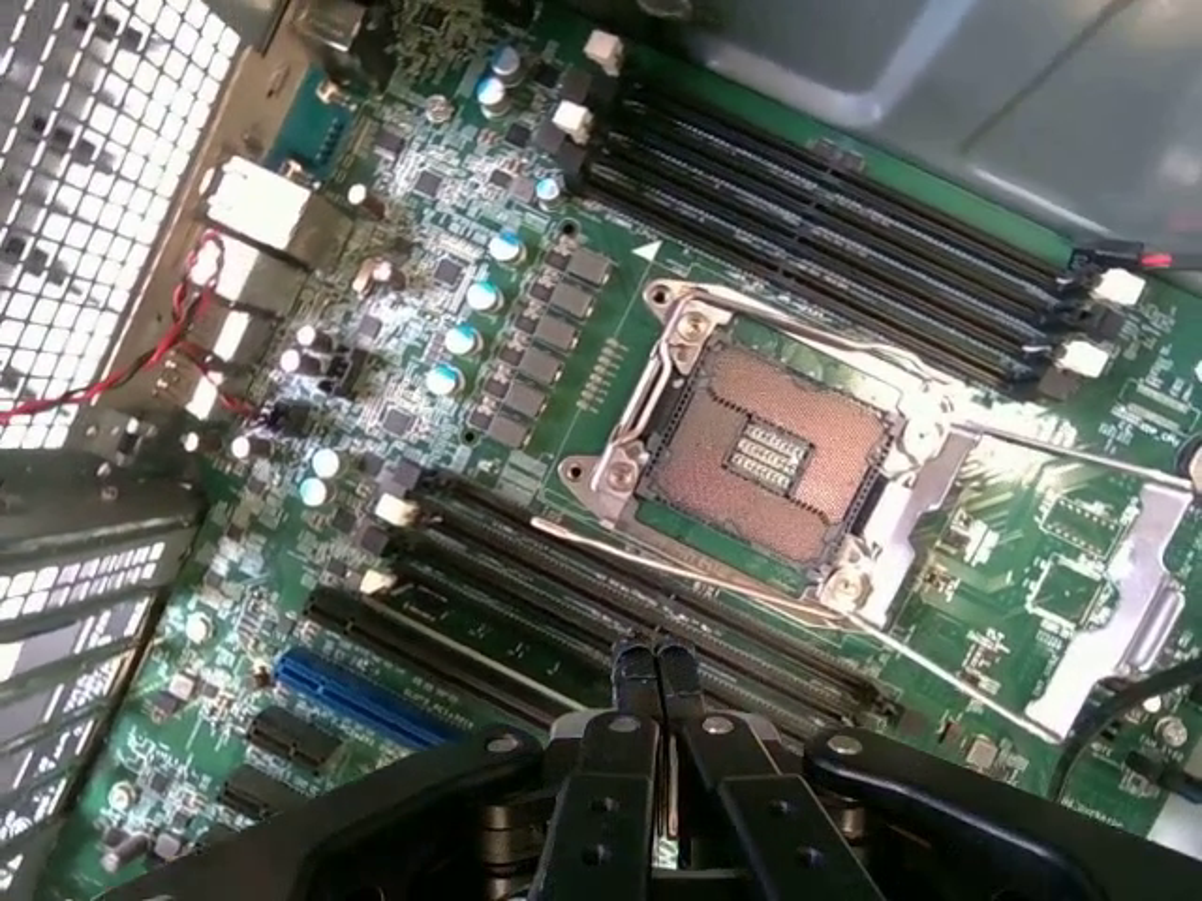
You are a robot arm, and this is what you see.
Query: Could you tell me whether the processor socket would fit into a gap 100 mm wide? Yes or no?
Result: Yes
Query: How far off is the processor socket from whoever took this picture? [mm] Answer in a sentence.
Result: The camera is 210 mm from the processor socket.
